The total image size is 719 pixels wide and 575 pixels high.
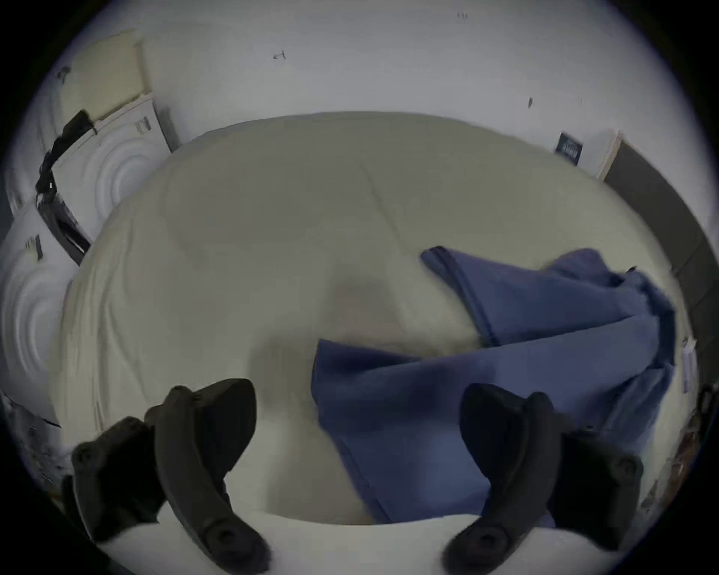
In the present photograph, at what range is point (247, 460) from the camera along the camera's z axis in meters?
0.084

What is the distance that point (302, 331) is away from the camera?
5.04 inches

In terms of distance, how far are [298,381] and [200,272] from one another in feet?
0.436

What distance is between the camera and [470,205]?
0.202m

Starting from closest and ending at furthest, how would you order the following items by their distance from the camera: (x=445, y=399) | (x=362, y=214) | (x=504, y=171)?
(x=445, y=399), (x=362, y=214), (x=504, y=171)

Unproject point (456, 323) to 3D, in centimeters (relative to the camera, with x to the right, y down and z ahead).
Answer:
(6.4, 2.4, 13.0)

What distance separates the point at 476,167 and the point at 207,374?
40.8 centimetres

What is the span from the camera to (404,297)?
141 mm

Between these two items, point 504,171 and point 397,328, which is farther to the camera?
point 504,171

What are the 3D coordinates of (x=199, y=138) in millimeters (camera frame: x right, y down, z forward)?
(-575, -538, 483)

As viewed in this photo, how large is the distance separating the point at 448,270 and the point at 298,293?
0.363ft

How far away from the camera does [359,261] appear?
0.157 metres

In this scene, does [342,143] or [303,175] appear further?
[342,143]

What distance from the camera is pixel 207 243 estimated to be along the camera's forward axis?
0.174 meters

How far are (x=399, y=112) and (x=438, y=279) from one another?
642mm

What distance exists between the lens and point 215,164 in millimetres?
292

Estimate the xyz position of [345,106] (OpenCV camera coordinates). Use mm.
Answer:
(-52, -667, 587)

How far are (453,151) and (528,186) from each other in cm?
14.2

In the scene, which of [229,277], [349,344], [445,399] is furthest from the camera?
[229,277]

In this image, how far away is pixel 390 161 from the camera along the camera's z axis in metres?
0.254

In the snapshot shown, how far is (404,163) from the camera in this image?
0.251m

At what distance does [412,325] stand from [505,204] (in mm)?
210

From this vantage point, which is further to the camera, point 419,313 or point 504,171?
point 504,171
